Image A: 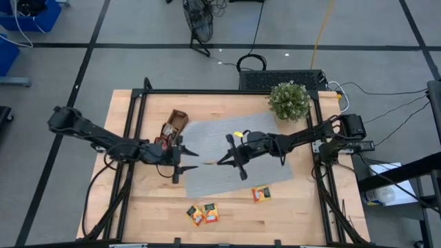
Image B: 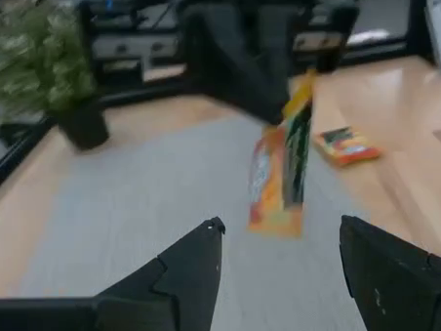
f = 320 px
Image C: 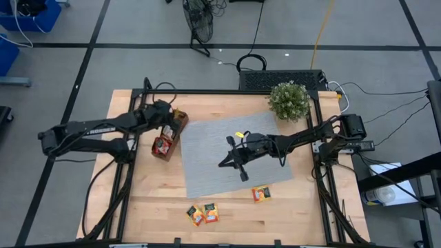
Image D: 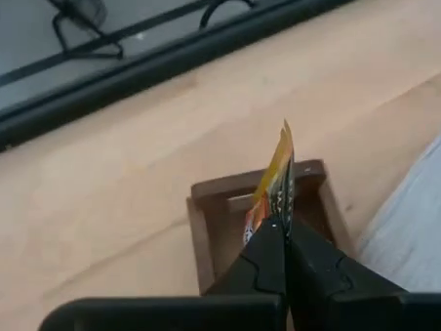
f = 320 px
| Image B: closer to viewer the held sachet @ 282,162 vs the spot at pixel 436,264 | the spot at pixel 436,264 |
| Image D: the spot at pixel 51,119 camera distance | 242 mm |
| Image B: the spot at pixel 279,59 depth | 174 mm |
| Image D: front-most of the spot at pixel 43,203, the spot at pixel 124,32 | the spot at pixel 43,203 |
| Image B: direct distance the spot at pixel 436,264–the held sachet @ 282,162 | 96 mm |
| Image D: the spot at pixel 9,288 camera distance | 195 mm |
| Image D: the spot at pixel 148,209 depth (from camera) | 213 mm |
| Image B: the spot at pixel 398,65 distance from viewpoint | 547 mm |
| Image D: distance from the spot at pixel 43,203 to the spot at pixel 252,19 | 215 mm |
